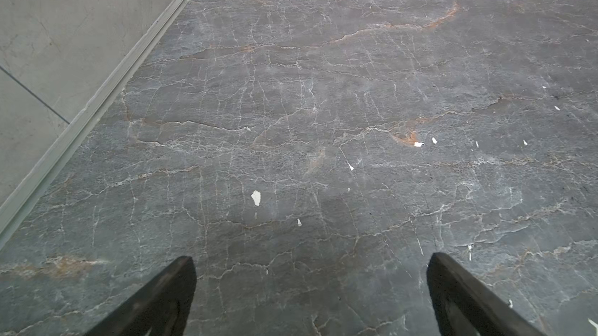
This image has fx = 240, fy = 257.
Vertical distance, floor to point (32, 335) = 0.000 m
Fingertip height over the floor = 0.050 m
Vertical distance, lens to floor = 0.157 m
